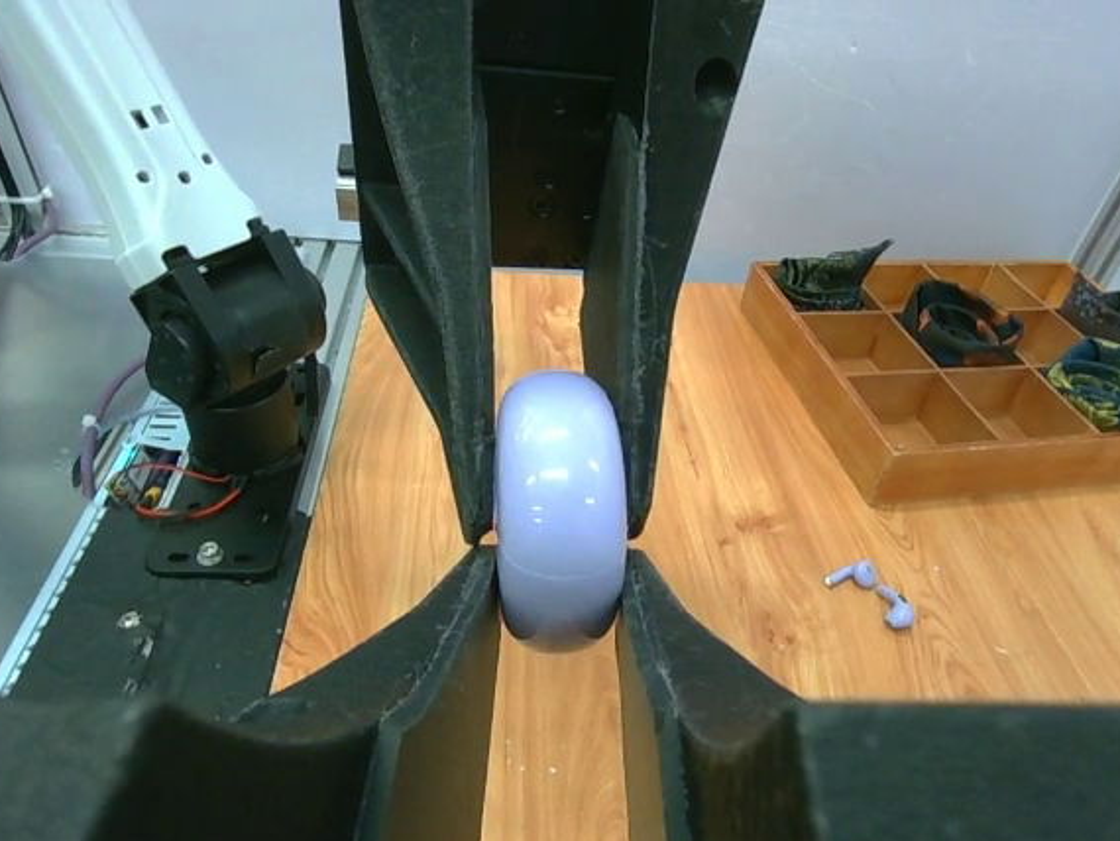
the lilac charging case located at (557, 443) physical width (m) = 0.021
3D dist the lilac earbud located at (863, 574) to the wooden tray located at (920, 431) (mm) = 180
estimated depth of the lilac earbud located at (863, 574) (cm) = 47.2
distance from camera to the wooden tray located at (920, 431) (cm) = 59.7
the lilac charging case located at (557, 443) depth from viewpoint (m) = 0.120
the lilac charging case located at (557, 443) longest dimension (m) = 0.046
